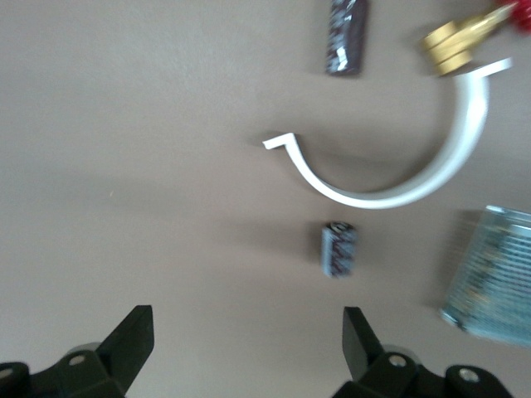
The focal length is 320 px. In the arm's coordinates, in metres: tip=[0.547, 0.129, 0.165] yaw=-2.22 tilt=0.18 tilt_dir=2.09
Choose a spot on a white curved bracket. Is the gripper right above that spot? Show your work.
White curved bracket: at (473, 83)
Spot straight below the gripper: (269, 222)
Offset right in the picture: about 0.167 m
Offset up in the picture: about 0.127 m
Picture right, in the arm's axes = (cos(yaw), sin(yaw)) = (cos(-2.22), sin(-2.22)) = (-0.605, -0.797)
Picture up, in the arm's axes = (-sin(yaw), cos(yaw)) = (0.797, -0.605)
Move = offset right * picture right + offset up * picture up = 0.167 * (-0.605, -0.797) + 0.127 * (0.797, -0.605) = (0.000, -0.210) m
Target = tip + move = (0.547, 0.129) + (0.000, -0.210) = (0.547, -0.081) m
Distance to move = sqrt(0.000^2 + (-0.210)^2) = 0.210 m
Lined up (within 0.02 m)? 0.210 >= 0.02, so no
